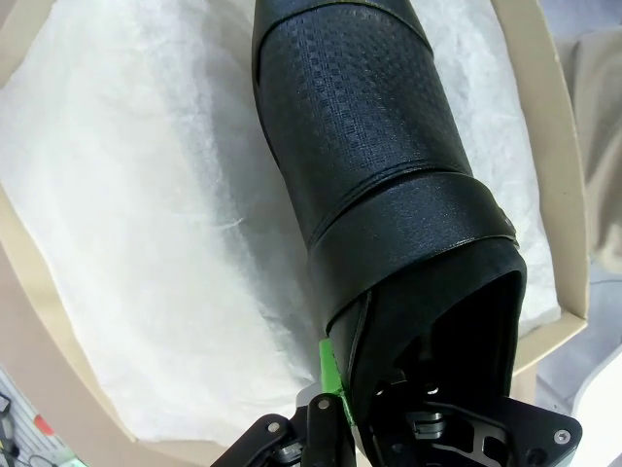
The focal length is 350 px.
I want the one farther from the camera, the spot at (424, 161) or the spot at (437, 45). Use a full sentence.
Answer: Between the spot at (424, 161) and the spot at (437, 45), the greater distance from the camera belongs to the spot at (437, 45).
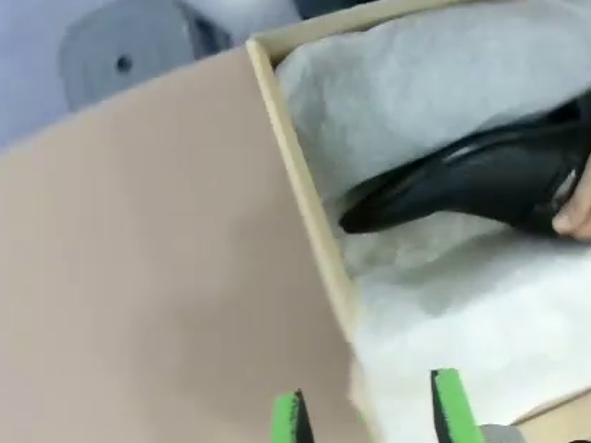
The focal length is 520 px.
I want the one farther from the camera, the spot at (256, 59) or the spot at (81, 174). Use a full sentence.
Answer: Between the spot at (256, 59) and the spot at (81, 174), the greater distance from the camera belongs to the spot at (81, 174).
